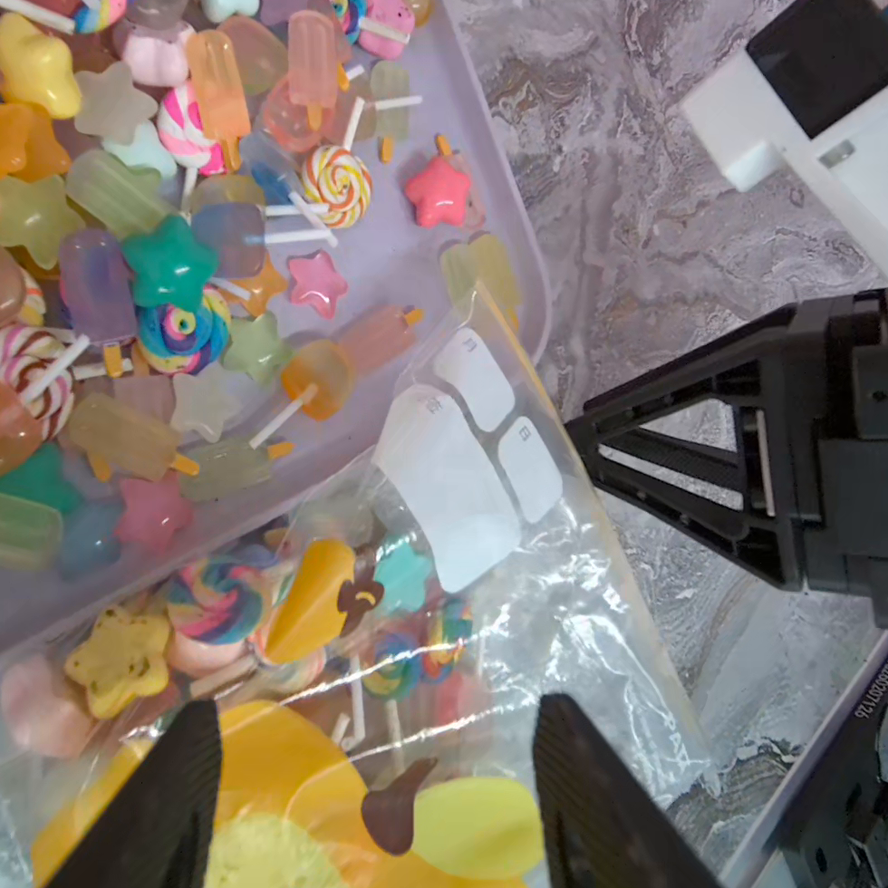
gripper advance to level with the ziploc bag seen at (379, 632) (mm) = 49
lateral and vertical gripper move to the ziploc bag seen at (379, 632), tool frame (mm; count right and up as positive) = (-1, -35)
